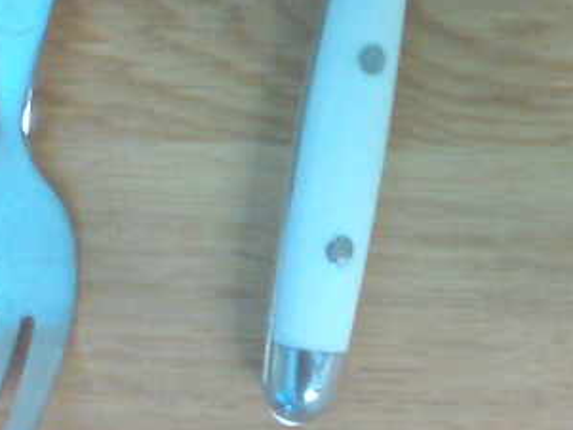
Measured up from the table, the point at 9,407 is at 0.000 metres.
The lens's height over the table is 0.202 metres.
